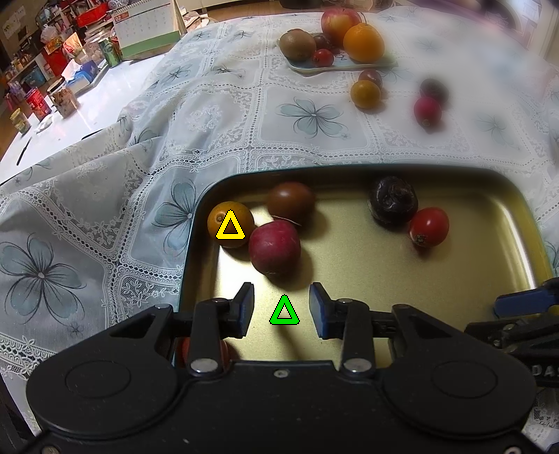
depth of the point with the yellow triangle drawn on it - 195 mm
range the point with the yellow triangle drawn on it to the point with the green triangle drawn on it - 76 mm
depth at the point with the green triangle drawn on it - 192 mm
